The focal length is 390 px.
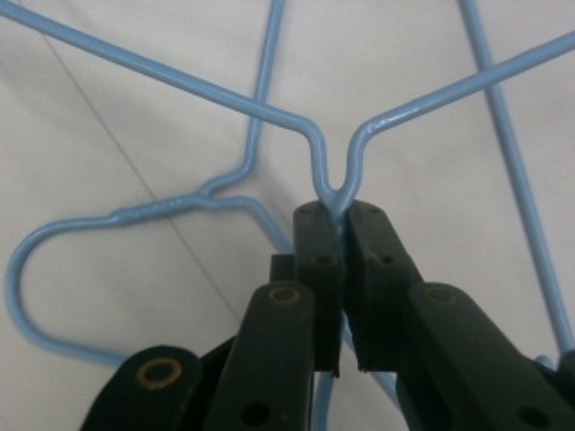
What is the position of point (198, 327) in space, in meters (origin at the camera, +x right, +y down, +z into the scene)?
(-0.033, 0.042, 0.147)

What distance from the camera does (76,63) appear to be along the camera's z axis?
154mm

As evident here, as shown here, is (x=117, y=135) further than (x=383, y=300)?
Yes

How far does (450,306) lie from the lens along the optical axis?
66 mm

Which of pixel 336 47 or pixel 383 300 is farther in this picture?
pixel 336 47

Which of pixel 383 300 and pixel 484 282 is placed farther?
pixel 484 282

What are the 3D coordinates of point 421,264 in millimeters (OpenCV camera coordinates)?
(50, 19, 145)

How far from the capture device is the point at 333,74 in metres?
0.150

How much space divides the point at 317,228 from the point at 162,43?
0.363ft

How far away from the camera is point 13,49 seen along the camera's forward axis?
0.509ft

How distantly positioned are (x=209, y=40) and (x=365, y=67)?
2.43 inches

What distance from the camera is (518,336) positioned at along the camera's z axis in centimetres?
14.2

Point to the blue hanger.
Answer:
[423, 103]

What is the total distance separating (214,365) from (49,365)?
12.0 centimetres

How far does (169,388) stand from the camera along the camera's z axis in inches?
2.06

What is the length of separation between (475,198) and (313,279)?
0.099 metres

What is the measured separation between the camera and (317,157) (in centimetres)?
9.3

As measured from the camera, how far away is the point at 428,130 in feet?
0.484
